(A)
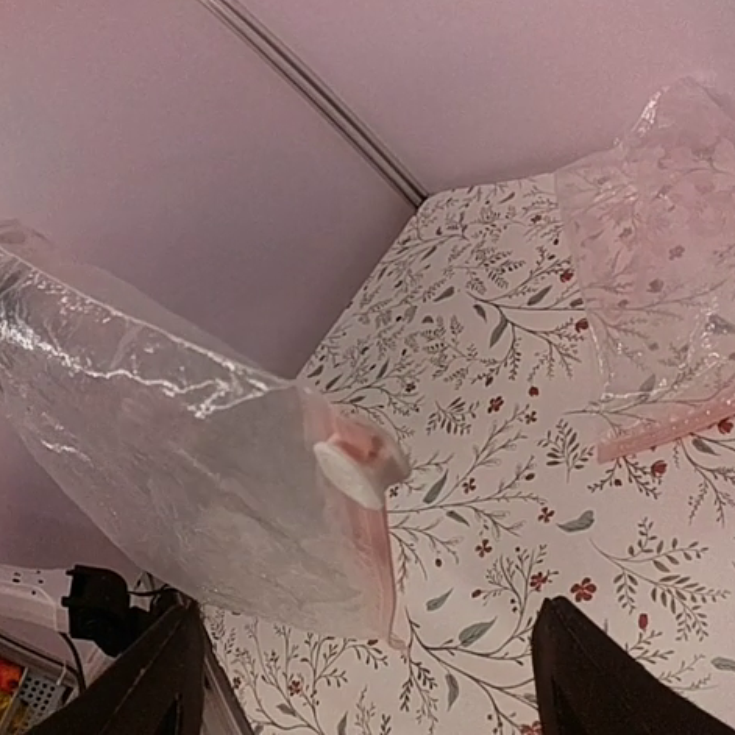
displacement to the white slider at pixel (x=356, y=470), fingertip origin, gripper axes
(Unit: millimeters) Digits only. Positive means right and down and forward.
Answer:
-2, -3, 48
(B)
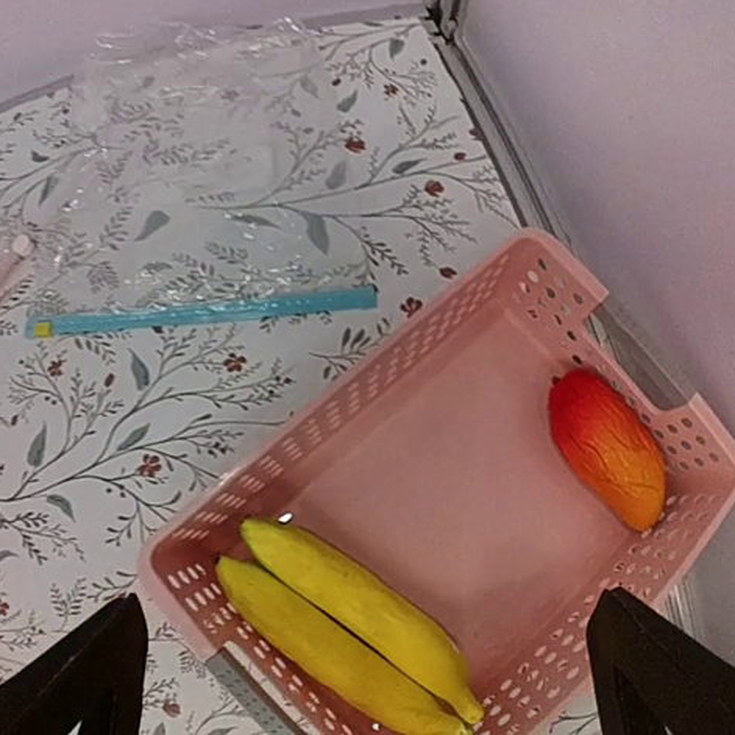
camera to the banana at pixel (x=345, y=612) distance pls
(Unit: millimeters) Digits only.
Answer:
271
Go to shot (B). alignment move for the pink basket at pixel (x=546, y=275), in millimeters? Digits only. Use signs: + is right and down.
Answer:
112, -2
